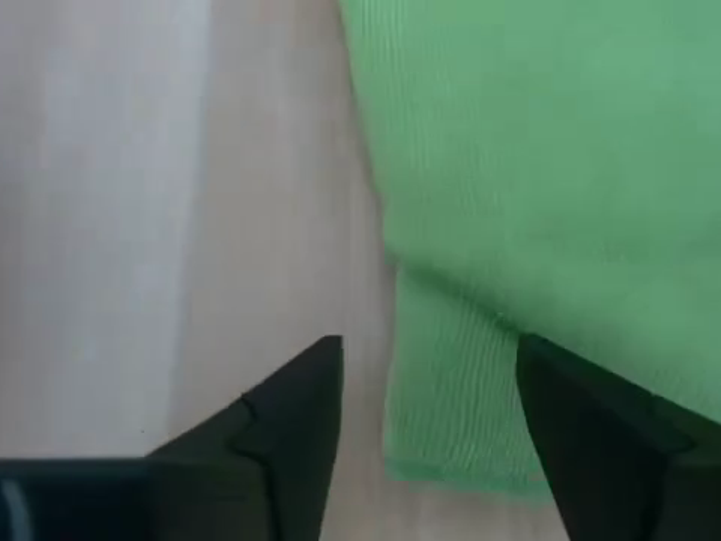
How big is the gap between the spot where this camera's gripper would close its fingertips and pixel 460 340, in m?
0.026

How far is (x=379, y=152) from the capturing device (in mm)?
141

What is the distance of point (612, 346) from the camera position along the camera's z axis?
5.02 inches

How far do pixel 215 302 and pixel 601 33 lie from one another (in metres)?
0.143

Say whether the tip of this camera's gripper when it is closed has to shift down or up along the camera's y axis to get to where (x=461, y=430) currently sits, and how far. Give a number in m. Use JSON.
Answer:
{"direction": "down", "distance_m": 0.023}

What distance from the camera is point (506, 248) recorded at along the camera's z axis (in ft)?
0.434

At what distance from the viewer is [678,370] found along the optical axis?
12.7cm

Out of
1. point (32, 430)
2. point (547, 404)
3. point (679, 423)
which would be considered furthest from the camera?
point (32, 430)

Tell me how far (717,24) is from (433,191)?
10.8 cm

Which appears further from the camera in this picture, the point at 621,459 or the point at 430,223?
the point at 430,223

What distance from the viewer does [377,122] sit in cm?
14.2

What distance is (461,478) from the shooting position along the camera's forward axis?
0.418ft

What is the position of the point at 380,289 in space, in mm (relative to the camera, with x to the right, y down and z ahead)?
(6, 6, 145)

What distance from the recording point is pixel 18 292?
0.141 m

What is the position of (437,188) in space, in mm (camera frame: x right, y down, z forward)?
(22, -23, 137)

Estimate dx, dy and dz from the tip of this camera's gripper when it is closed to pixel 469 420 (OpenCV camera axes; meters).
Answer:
(0.013, 0.020, 0.020)

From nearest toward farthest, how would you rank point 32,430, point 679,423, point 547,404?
point 679,423 → point 547,404 → point 32,430

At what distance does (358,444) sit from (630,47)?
0.475 ft

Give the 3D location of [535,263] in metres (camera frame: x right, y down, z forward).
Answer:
(0.048, -0.002, 0.132)

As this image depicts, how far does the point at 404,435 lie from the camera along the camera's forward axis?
0.129m

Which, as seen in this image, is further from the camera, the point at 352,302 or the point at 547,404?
the point at 352,302

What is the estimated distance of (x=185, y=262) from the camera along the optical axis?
145 mm

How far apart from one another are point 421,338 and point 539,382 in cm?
4.6

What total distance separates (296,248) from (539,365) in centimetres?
8.2

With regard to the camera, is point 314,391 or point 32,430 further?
point 32,430

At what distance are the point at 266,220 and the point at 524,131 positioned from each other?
0.266 feet

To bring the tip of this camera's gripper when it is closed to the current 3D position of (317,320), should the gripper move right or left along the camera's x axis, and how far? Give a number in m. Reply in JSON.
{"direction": "left", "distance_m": 0.029}
